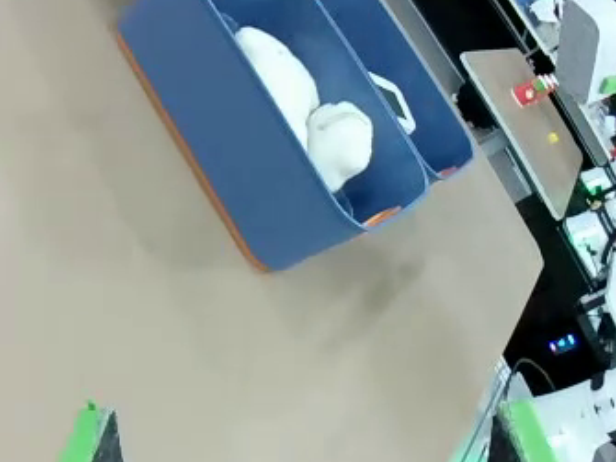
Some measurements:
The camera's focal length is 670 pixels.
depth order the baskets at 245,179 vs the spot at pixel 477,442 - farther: the spot at pixel 477,442
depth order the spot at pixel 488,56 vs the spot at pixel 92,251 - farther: the spot at pixel 488,56
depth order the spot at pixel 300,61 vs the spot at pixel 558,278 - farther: the spot at pixel 558,278
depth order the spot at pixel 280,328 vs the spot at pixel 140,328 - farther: the spot at pixel 280,328
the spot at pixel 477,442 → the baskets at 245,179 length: 0.682 meters
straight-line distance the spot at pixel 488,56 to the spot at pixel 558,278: 0.854 meters
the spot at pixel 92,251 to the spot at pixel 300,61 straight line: 0.303 meters
